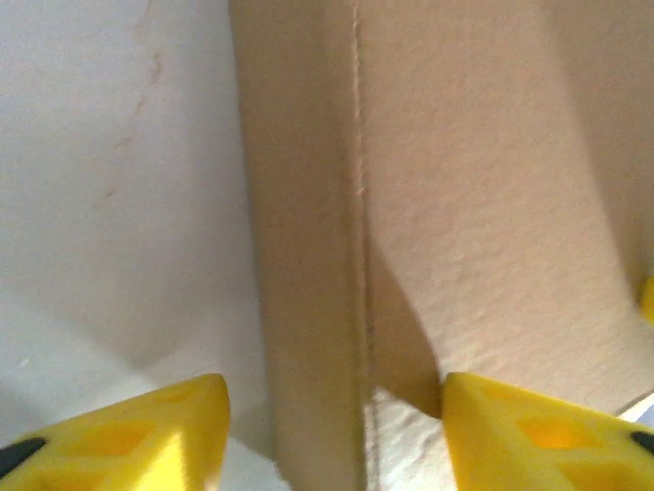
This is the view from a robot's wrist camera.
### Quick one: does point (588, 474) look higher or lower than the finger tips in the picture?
lower

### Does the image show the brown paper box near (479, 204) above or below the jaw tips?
above

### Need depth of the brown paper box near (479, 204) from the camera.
94 mm

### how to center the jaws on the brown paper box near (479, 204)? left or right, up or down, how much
34 mm right; 40 mm up

